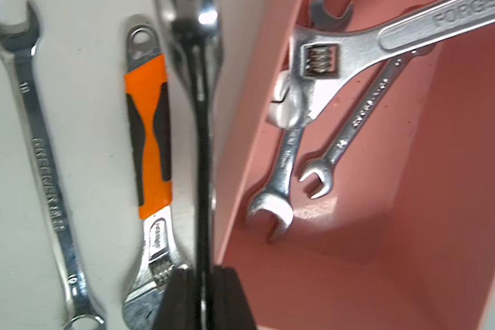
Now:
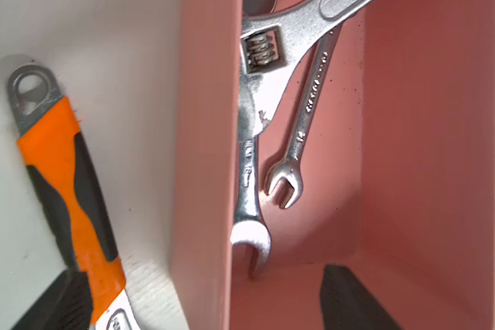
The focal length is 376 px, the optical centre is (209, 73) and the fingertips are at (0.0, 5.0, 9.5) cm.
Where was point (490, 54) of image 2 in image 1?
out of view
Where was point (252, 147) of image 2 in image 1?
[295, 138]
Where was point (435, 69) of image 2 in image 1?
[483, 123]
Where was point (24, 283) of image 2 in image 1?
[106, 173]
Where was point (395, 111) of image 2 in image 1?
[439, 151]
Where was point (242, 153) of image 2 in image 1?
[285, 140]
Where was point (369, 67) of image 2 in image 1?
[427, 105]
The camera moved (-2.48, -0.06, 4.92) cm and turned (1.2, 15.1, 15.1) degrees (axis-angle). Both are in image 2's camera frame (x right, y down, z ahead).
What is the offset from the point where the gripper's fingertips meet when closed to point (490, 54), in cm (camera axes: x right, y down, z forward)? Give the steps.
In image 1: out of view, so can't triangulate
Depth ≈ 19.5 cm
Right of the camera = (x - centre x) · depth / focal length = (490 - 209) · 19.5 / 376 = 14.6 cm
Down from the camera = (y - centre y) · depth / focal length = (54 - 73) · 19.5 / 376 = -1.0 cm
Offset = (right, down, depth) - fingertips = (14.6, -1.0, 19.5) - (0.0, 5.0, 9.5) = (14.6, -6.0, 10.0) cm
Between the fingers? no
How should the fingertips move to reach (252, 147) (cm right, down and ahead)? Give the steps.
In image 1: (295, 138)
Lens distortion: small
Corrected for the turn = (295, 138) rotated by (-1.2, -15.1, -15.1) degrees = (210, 133)
Shift in x = 210 - 252 = -42 px
Pixels from centre = 210 - 209 = 1 px
Depth = (focal length · move right - pixels from centre · move ahead) / shift = (376 · (-2.48) - 1 · 4.92) / (-42) = (-932.48 - 4.92) / (-42) = -937.4 / (-42) = 22.3 cm
Right of the camera ≈ 2.5 cm
Down from the camera ≈ 4.2 cm
Offset = (right, down, depth) - fingertips = (2.5, 4.2, 22.3) - (0.0, 5.0, 9.5) = (2.5, -0.8, 12.8) cm
Between the fingers? no
